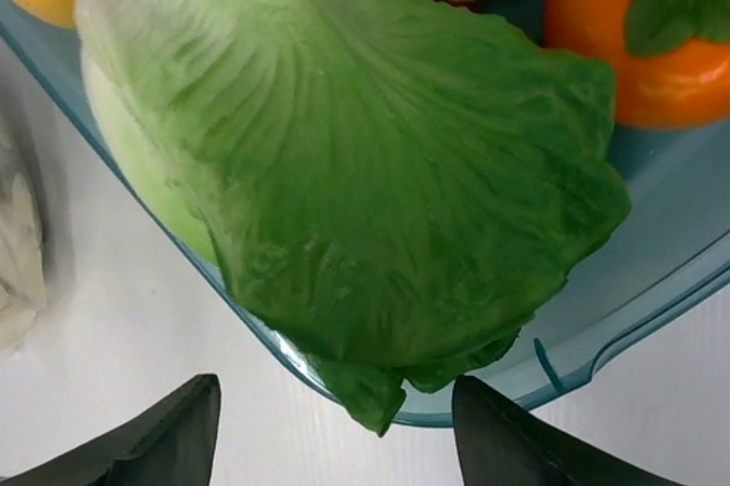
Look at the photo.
**Question:** A tool is carried from the green lettuce at (391, 172) straight over to the round orange toy fruit at (698, 35). Does it head right or left in the picture? Format: JSON
**Answer:** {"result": "right"}

**Question:** From the camera, which is not to the left of the other, the green lettuce at (391, 172) or the round orange toy fruit at (698, 35)? Format: JSON
**Answer:** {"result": "the round orange toy fruit"}

